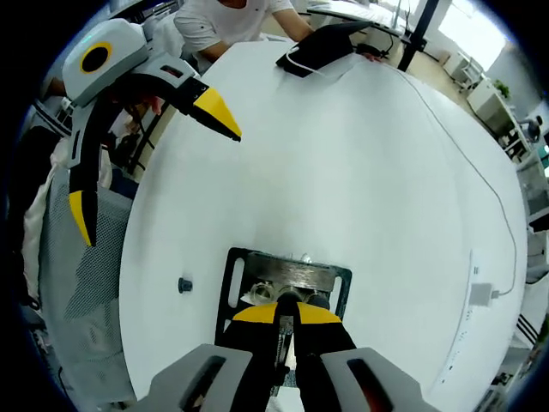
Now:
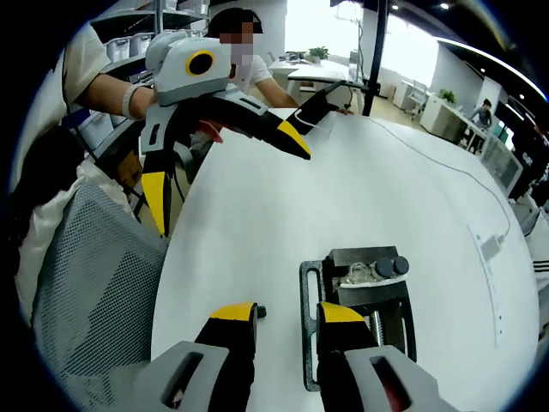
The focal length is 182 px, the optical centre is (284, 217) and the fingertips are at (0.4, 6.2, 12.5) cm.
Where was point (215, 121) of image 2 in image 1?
[145, 94]
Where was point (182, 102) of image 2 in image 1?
[100, 94]
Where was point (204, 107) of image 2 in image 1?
[130, 85]
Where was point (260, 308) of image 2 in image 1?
[186, 283]
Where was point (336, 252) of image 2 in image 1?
[252, 260]
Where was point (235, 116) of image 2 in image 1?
[157, 88]
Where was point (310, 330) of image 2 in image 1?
[224, 315]
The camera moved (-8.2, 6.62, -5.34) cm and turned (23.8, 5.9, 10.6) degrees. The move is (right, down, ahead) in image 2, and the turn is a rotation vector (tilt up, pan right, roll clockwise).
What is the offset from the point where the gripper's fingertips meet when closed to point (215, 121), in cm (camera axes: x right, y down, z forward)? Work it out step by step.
In image 1: (145, 94)
Lens distortion: too large to triangulate
Depth by eye ≈ 18.7 cm
Right of the camera ≈ -8.3 cm
Down from the camera ≈ -11.6 cm
From the fingertips = (right, down, depth) - fingertips = (-8.3, -11.6, 18.7) - (0.4, 6.2, 12.5) = (-8.7, -17.8, 6.2) cm
Between the fingers? no
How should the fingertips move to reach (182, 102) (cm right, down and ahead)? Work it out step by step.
In image 1: (100, 94)
Lens distortion: too large to triangulate
Depth by eye ≈ 13.2 cm
Right of the camera ≈ -10.1 cm
Down from the camera ≈ -11.3 cm
From the fingertips = (right, down, depth) - fingertips = (-10.1, -11.3, 13.2) - (0.4, 6.2, 12.5) = (-10.5, -17.5, 0.7) cm
Between the fingers? no
